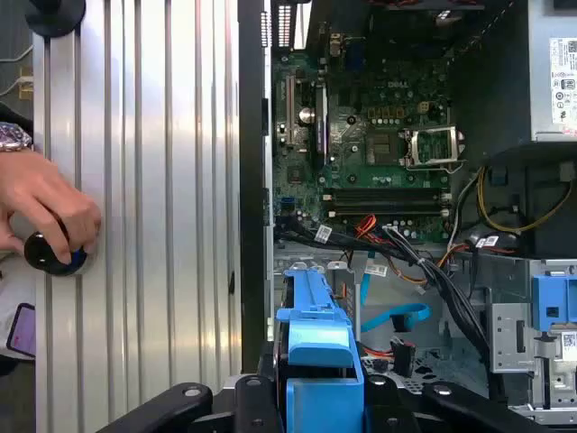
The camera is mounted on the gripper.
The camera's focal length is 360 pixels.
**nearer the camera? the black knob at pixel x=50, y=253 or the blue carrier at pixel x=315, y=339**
The nearer one is the blue carrier.

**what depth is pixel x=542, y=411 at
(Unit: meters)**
0.310 meters, roughly.

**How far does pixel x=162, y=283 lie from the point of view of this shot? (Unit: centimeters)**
The depth is 46.6 centimeters.

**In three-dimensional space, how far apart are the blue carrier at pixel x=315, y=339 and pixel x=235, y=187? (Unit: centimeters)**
I'd say 37.6 centimeters.

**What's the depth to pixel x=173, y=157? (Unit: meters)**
Pixel x=173, y=157 sits about 0.469 meters away.

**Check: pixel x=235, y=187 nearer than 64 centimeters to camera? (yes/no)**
yes

